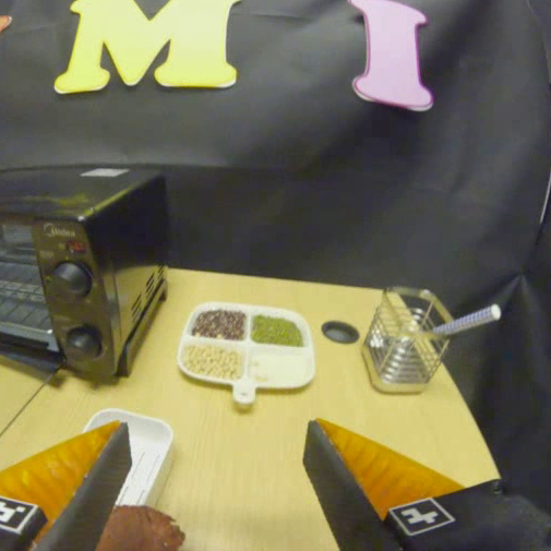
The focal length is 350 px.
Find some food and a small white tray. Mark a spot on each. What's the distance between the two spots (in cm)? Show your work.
Food: pixel (212, 360), depth: about 38.0 cm
Small white tray: pixel (275, 366), depth: about 37.9 cm
Offset across the image: about 7.0 cm
Depth offset = 38.0 - 37.9 = 0.1 cm
Distance = sqrt(offset across the image^2 + depth offset^2) = sqrt(7.0^2 + 0.1^2) = 7.0 cm
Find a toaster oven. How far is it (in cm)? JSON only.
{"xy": [23, 254], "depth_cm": 52.3}
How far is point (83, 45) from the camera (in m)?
0.482
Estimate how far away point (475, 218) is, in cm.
58.9
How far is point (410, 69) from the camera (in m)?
0.447
